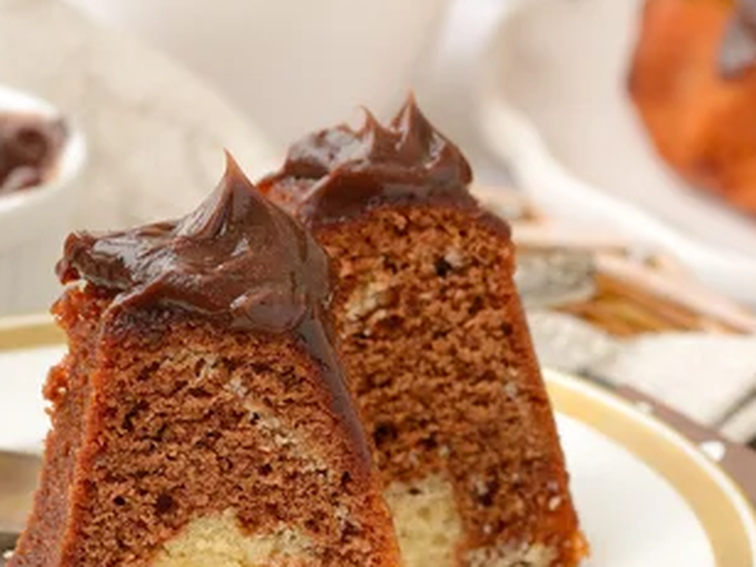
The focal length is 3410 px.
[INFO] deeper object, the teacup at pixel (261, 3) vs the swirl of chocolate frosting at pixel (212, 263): The teacup
